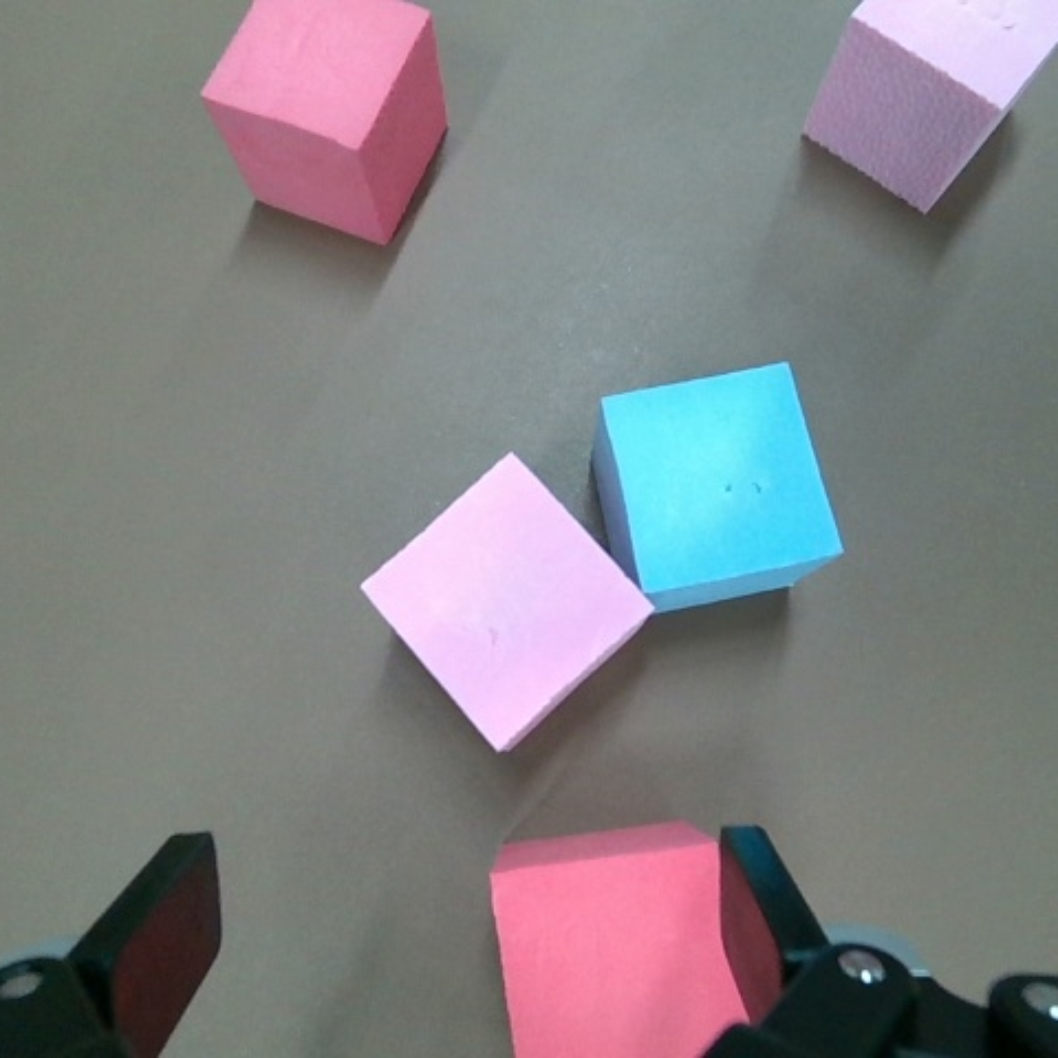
### Edge to edge, how wide is the pink cube near (503,629)?
A) 1.5 centimeters
B) 6.0 centimeters
C) 3.0 centimeters
D) 11.8 centimeters
B

### What distance is there between the pink cube near (503,629) and the red cube near (620,937)?
A) 74.2 centimeters
B) 36.4 centimeters
C) 8.8 centimeters
D) 17.9 centimeters
C

### How far into the scene is the light blue cube near (719,483), counting from the camera?
A) 54.0 centimeters
B) 24.9 centimeters
C) 117.0 centimeters
B

